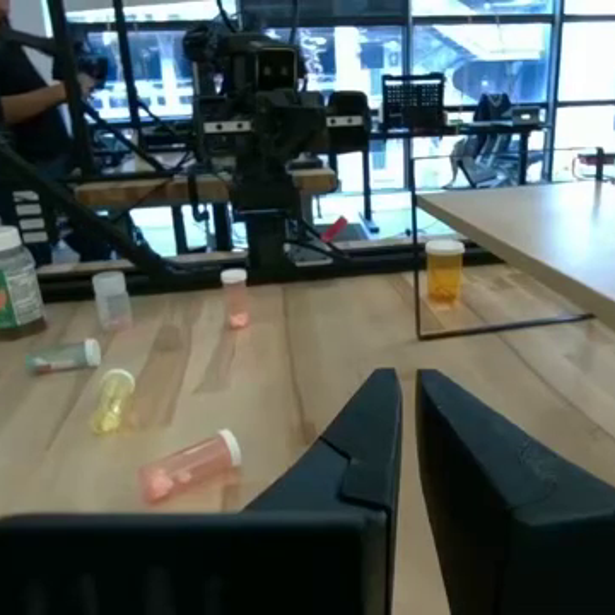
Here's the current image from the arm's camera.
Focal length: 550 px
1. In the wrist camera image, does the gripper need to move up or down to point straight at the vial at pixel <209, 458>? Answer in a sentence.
To point right at the vial at pixel <209, 458>, the image-frame shift for the gripper is down.
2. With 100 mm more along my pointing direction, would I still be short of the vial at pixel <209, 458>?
yes
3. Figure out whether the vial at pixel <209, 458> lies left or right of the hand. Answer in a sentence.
In this image, the vial at pixel <209, 458> sits on the gripper's left.
